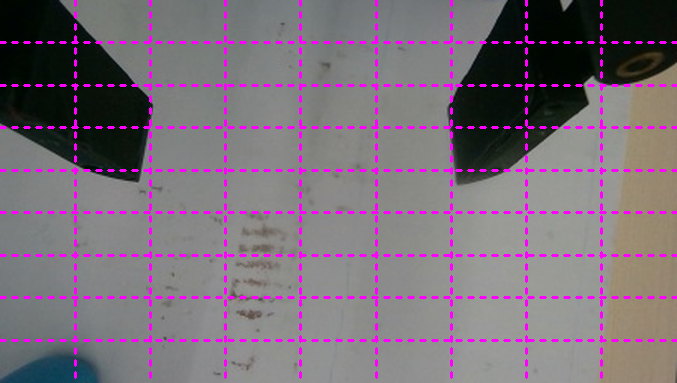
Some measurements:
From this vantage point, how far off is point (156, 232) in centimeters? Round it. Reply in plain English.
Close to 24 cm.
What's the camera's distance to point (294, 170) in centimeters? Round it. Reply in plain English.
I'd estimate 25 cm.
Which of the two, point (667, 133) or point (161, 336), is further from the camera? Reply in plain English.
My answer is point (667, 133).
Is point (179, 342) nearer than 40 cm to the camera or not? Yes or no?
yes
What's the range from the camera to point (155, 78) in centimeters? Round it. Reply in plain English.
Somewhere near 24 cm.
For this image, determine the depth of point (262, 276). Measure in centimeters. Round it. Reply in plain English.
24 cm from the camera.
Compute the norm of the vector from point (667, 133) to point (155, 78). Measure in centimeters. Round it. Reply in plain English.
They're about 41 cm apart.
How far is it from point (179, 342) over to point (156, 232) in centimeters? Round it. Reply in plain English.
Estimated: 7 cm.
